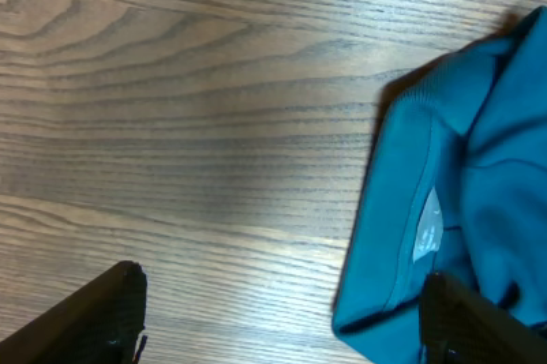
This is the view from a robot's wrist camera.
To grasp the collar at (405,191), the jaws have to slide right.
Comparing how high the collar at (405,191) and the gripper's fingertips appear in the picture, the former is higher.
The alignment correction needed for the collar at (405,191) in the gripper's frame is 6.7 centimetres right and 6.9 centimetres down.
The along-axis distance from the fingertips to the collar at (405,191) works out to 13.8 centimetres.
